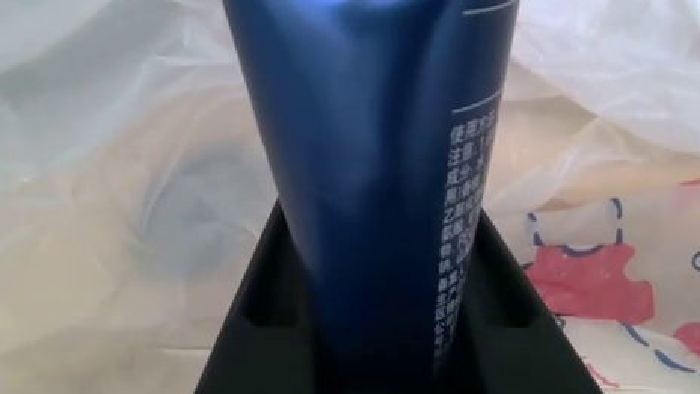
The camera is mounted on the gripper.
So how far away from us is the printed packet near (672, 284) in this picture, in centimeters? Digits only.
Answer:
16.9
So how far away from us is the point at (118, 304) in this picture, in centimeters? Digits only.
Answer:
14.5
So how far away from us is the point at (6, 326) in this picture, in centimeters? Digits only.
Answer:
12.6
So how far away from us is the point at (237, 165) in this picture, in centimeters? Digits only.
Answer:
17.0
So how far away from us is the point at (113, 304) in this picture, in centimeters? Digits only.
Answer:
14.4
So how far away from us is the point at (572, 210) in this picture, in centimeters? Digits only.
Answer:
18.6
